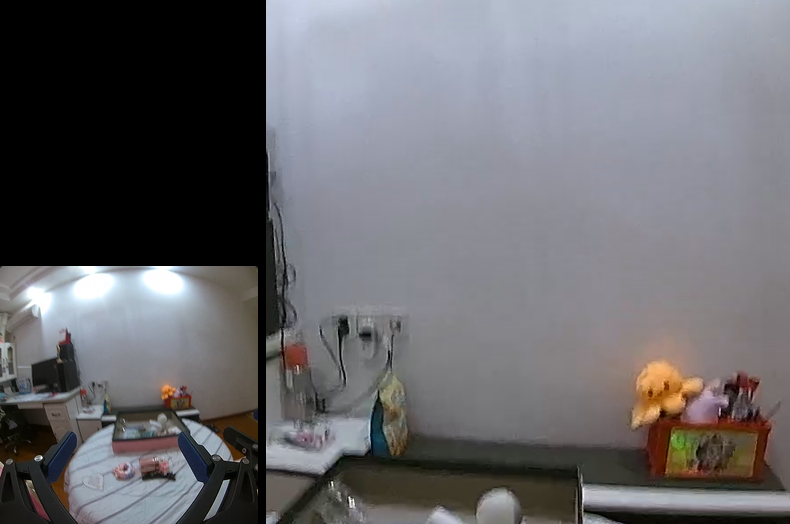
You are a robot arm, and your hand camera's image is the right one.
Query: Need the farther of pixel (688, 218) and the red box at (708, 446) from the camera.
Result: Pixel (688, 218)
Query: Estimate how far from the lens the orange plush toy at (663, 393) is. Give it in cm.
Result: 137.5 cm
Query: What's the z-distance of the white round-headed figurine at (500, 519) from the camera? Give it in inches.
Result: 17.4 in
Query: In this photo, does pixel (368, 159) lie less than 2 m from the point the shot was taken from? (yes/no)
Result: Yes
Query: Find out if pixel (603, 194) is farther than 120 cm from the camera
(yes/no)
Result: Yes
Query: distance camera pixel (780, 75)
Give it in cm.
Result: 149.9 cm
